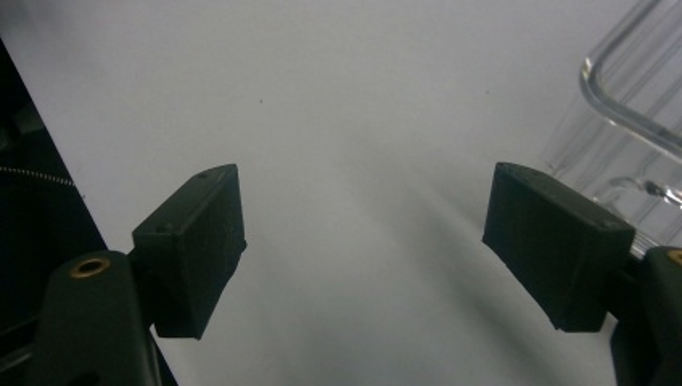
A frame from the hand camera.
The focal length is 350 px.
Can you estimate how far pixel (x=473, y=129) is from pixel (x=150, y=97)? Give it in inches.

7.4 inches.

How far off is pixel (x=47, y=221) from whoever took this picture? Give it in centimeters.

22.1 centimeters.

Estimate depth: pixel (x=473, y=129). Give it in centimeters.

14.9 centimeters.

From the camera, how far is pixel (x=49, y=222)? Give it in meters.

0.222 meters.

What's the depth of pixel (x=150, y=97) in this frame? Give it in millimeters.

212 millimeters.

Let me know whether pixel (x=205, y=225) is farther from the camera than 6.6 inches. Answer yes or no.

No.

